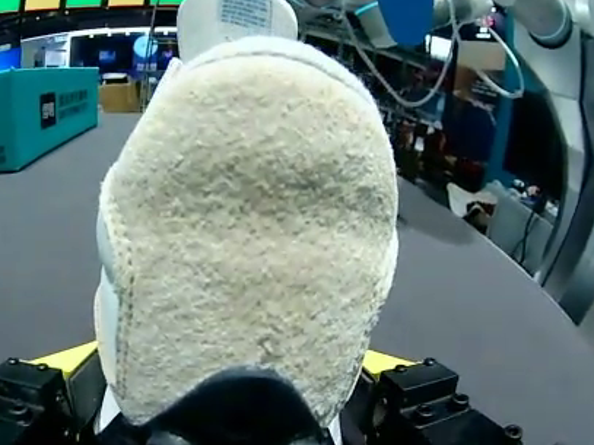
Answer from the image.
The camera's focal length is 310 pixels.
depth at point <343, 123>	60 millimetres
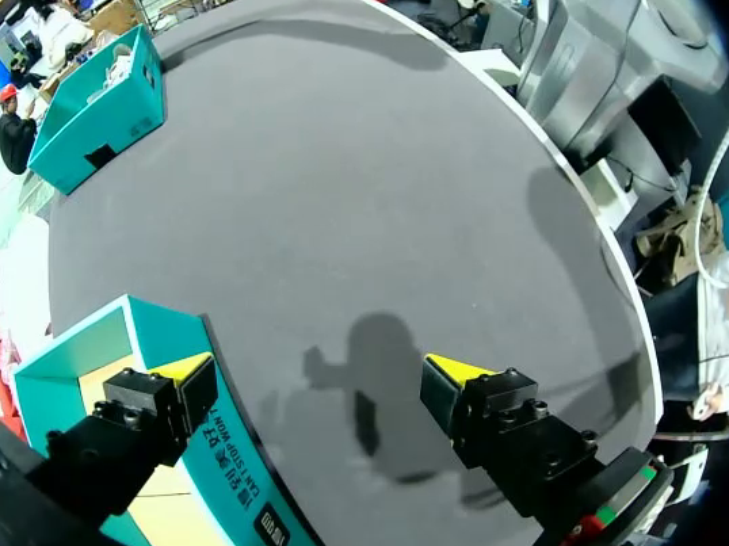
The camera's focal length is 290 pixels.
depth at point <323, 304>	327 millimetres
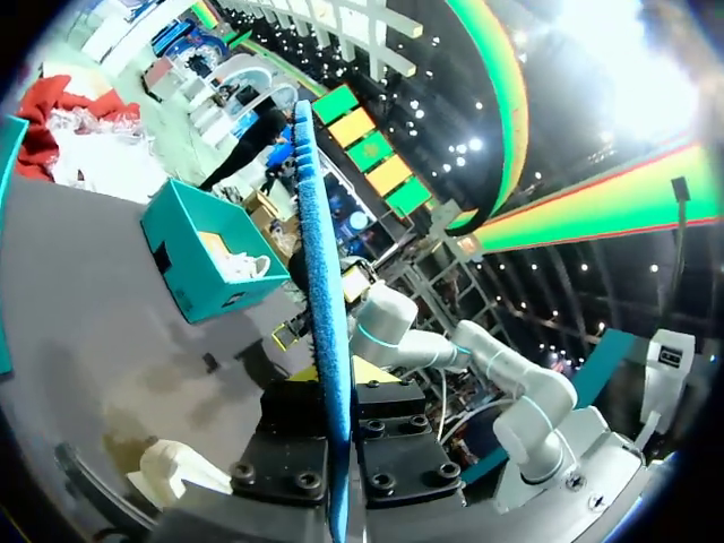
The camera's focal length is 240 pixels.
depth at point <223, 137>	4217 millimetres
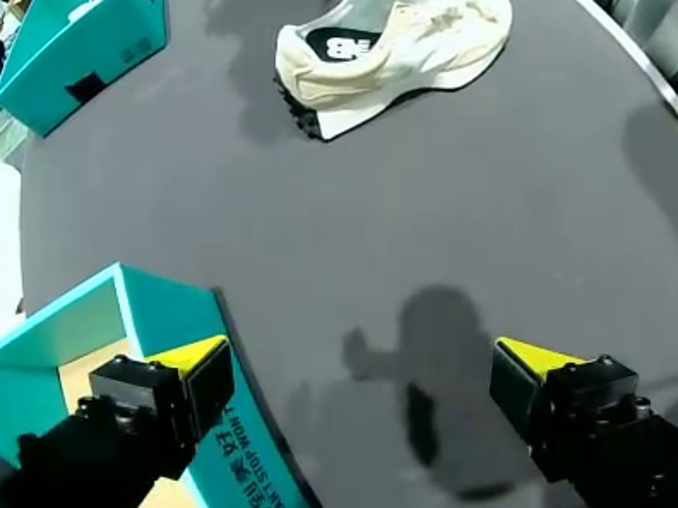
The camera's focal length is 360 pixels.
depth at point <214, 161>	386 millimetres
